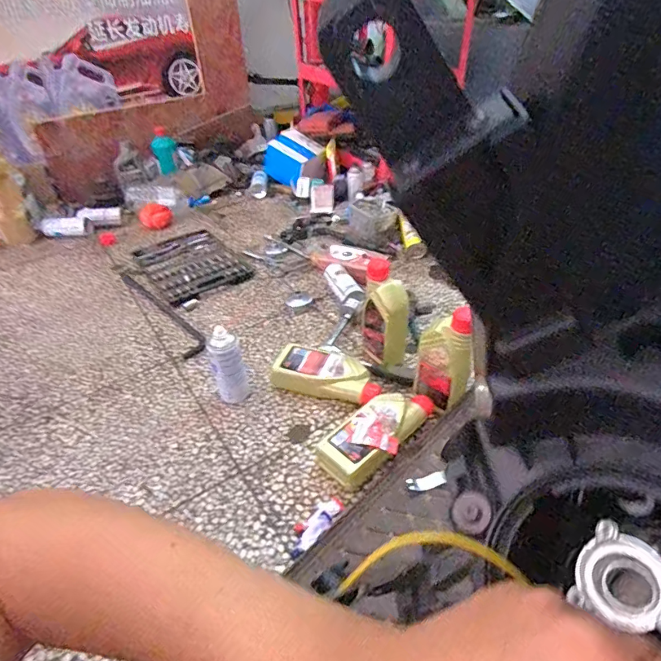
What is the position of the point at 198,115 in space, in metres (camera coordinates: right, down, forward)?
(-0.551, -0.896, 1.904)

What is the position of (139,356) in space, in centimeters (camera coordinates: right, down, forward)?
(-46.7, 6.4, 110.7)

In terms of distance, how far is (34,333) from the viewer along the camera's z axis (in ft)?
3.846

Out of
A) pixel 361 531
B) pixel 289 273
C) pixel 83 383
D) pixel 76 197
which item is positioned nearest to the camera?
pixel 361 531

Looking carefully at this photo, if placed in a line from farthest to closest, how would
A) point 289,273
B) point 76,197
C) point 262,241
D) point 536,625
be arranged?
point 76,197
point 262,241
point 289,273
point 536,625

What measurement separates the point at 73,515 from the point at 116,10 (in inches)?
77.61

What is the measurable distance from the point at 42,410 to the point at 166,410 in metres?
0.265

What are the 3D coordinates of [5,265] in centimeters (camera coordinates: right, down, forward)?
(-101.2, -20.1, 142.0)

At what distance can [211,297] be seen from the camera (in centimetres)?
128.3

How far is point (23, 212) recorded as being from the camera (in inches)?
63.71

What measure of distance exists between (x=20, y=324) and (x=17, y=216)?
58.8 centimetres

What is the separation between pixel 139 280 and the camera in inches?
53.36

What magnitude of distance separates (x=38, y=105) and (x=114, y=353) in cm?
109.8

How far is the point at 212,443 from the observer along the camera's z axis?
2.956ft

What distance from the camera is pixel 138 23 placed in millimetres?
1698

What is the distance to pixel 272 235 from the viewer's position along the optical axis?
5.081ft

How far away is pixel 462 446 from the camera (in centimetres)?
27.6

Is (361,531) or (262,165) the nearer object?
(361,531)

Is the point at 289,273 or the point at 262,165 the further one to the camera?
the point at 262,165

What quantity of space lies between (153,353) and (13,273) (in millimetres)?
647

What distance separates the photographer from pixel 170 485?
823mm

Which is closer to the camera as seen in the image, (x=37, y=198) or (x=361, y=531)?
(x=361, y=531)

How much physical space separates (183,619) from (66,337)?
1.153 meters
